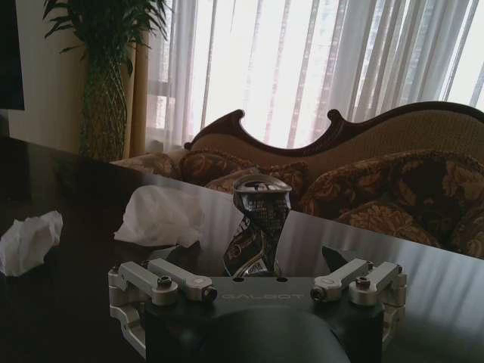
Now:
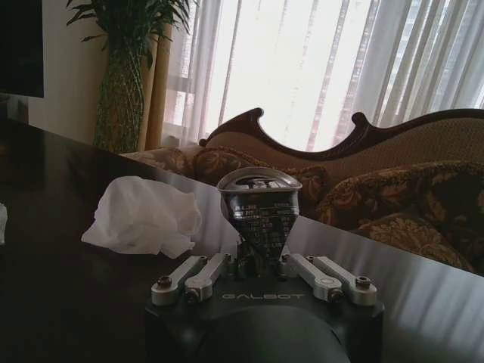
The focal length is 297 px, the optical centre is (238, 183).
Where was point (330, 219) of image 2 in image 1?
[313, 210]
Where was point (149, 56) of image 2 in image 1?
[129, 63]
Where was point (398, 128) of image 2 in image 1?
[370, 123]
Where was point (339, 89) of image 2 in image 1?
[314, 87]
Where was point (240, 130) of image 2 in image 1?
[223, 131]
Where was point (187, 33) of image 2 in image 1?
[165, 39]
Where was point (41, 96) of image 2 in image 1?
[22, 108]
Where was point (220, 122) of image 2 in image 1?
[203, 125]
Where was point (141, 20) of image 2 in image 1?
[120, 29]
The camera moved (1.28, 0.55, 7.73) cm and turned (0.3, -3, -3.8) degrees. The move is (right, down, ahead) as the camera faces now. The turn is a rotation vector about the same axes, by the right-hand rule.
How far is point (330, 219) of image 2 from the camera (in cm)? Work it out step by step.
Match in image 1: (313, 210)
Lens distortion: small
Without the rotation = (313, 210) rotated by (-0.3, 3, 3.8) degrees = (328, 217)
Shift in x = 328 - 330 = -2 px, too small to triangulate
Depth ≈ 128.4 cm
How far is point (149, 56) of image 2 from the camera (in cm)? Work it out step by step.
Match in image 1: (129, 63)
Lens distortion: small
Without the rotation = (129, 63) rotated by (-0.3, 3, 3.8) degrees = (154, 60)
Shift in x = 154 - 149 = 5 px, too small to triangulate
Depth ≈ 201.1 cm
